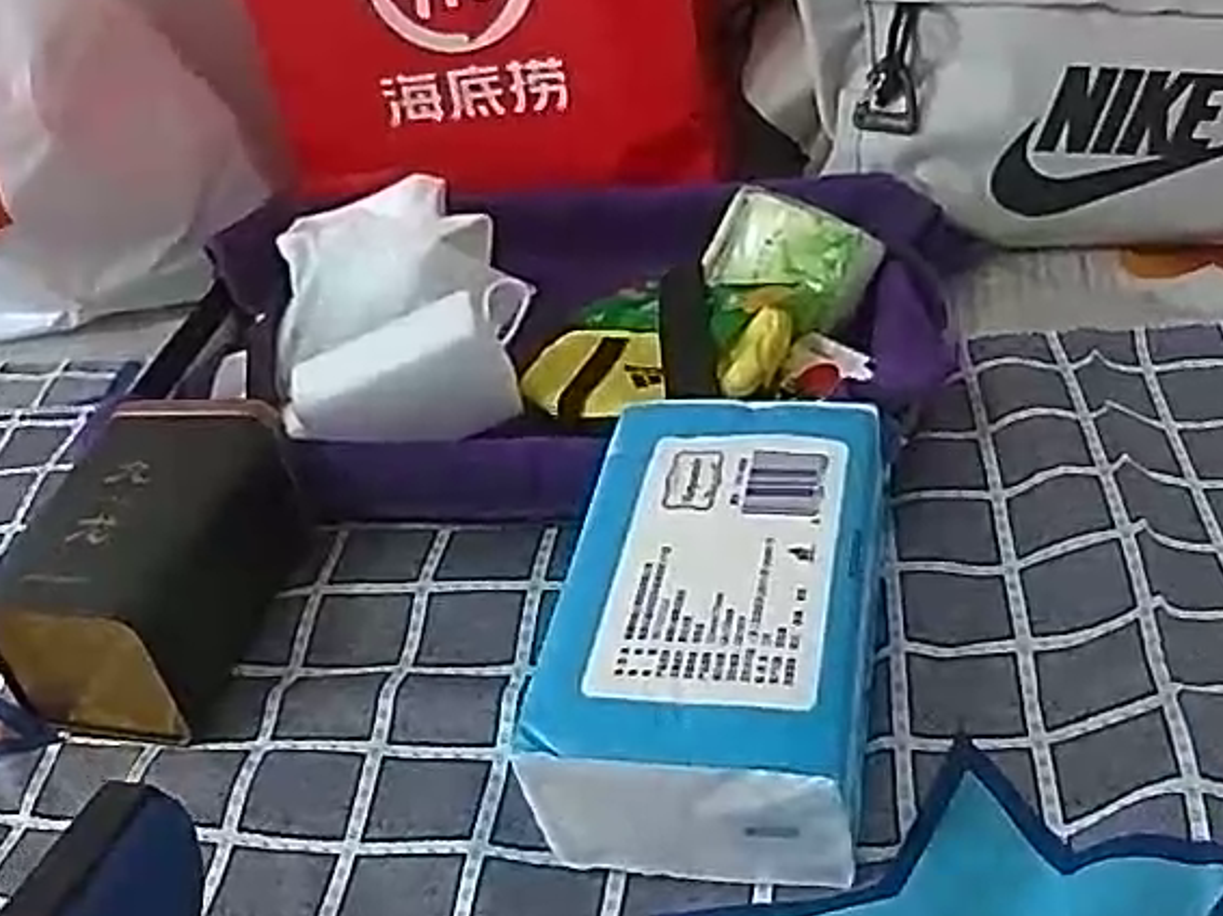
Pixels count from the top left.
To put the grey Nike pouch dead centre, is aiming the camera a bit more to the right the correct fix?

yes

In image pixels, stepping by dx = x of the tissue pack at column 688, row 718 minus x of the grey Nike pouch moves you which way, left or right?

left

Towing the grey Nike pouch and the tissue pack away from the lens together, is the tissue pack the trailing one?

yes

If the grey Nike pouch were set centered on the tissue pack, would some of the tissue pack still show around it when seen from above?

no

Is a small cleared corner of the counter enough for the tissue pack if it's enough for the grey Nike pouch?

yes

